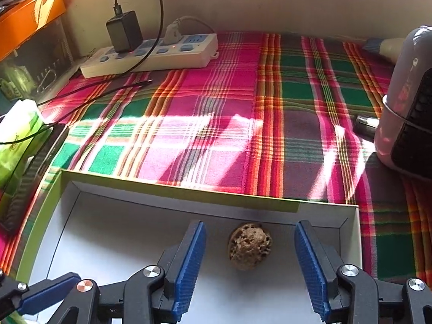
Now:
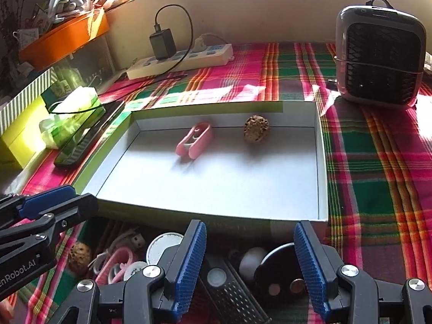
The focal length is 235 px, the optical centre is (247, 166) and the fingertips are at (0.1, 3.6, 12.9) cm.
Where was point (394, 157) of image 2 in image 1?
out of view
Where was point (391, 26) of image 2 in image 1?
out of view
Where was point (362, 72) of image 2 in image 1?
[422, 140]
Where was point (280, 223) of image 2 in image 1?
out of view
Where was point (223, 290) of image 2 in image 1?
out of view
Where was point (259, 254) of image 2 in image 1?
out of view
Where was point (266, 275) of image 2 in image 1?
out of view
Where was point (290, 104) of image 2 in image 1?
[311, 205]
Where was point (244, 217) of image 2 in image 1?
out of view
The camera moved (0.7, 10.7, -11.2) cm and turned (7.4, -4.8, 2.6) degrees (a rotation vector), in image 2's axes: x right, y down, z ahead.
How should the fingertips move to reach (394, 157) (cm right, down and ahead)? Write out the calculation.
In image 1: out of view, so can't triangulate
Depth ≈ 21.5 cm
Right of the camera ≈ 15.6 cm
Down from the camera ≈ -1.1 cm
From the fingertips = (right, down, depth) - fingertips = (15.6, -1.1, 21.5) - (0.1, 3.6, 12.9) = (15.5, -4.7, 8.6) cm
Between the fingers? no
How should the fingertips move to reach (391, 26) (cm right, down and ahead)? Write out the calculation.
In image 1: out of view, so can't triangulate
Depth ≈ 19.4 cm
Right of the camera ≈ 16.3 cm
Down from the camera ≈ -15.9 cm
From the fingertips = (right, down, depth) - fingertips = (16.3, -15.9, 19.4) - (0.1, 3.6, 12.9) = (16.2, -19.5, 6.5) cm
Between the fingers? no
